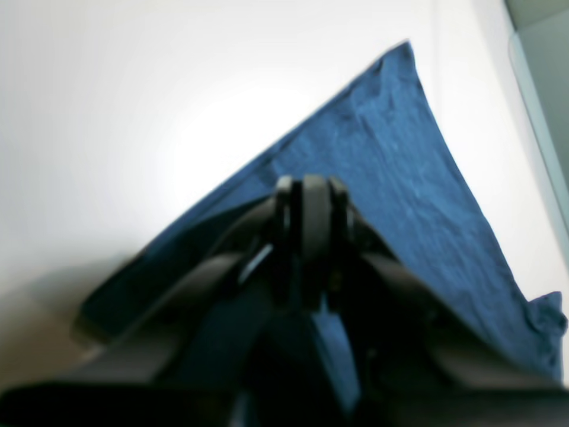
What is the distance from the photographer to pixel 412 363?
60 millimetres

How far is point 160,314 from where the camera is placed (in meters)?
0.067

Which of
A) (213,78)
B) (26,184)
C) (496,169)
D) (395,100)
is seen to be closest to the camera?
(26,184)

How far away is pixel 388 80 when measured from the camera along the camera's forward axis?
314 millimetres

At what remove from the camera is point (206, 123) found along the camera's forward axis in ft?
0.696

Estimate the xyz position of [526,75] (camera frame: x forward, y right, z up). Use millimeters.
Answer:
(530, 417, 238)

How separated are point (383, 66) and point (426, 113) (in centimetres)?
7.4

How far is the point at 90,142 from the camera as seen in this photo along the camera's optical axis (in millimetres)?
176

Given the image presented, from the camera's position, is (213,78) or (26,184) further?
(213,78)

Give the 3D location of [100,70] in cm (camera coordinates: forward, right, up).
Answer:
(18.3, -10.1, 7.9)

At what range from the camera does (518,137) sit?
19.46 inches

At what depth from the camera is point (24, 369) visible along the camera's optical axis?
0.488 feet

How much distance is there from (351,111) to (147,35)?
164mm

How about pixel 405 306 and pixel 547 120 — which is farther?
pixel 547 120

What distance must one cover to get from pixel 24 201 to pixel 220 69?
5.42 inches

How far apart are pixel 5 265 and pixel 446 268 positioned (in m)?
0.354

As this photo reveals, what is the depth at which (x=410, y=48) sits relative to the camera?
1.124ft

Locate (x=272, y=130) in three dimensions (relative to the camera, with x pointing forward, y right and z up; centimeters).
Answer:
(23.8, -0.8, 6.1)

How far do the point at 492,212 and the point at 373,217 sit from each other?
23.6cm

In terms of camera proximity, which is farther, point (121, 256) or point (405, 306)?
point (121, 256)

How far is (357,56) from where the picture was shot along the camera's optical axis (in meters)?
0.299

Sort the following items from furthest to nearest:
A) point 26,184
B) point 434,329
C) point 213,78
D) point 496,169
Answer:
point 496,169 → point 213,78 → point 26,184 → point 434,329

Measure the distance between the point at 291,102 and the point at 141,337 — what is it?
0.221 m
